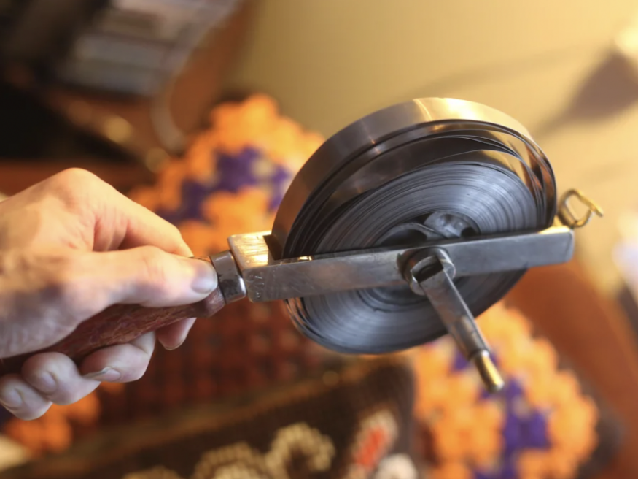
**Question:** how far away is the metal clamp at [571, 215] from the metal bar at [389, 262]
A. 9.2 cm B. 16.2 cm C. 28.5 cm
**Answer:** A

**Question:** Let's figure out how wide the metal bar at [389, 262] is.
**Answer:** 1.5 cm

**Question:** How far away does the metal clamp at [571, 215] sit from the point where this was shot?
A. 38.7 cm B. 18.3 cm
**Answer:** A

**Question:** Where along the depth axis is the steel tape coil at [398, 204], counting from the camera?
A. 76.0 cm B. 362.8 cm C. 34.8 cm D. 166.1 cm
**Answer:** C

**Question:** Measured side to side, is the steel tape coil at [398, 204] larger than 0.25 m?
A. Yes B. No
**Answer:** B

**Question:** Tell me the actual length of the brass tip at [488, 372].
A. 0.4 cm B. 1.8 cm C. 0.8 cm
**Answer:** B

